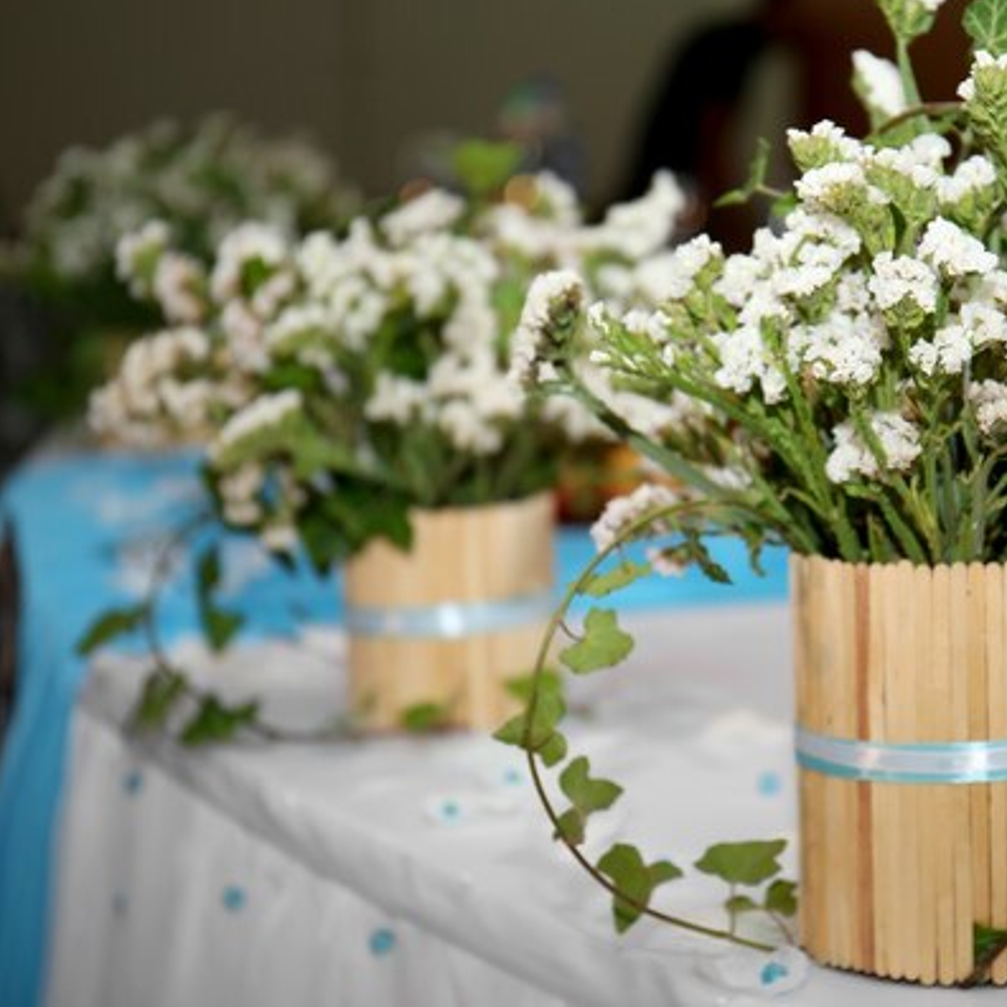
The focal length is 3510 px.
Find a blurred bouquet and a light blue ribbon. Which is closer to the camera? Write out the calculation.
Blurred bouquet: at (369, 359), depth ≈ 145.2 cm
Light blue ribbon: at (972, 756), depth ≈ 106.0 cm
Comparison: 106.0 < 145.2
Closer: light blue ribbon
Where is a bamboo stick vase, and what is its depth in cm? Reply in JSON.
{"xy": [959, 756], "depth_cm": 106.0}
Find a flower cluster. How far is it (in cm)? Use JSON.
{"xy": [995, 291], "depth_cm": 102.4}
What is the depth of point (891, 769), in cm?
106.6
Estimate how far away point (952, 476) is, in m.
1.063
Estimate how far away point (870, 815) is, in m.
1.070
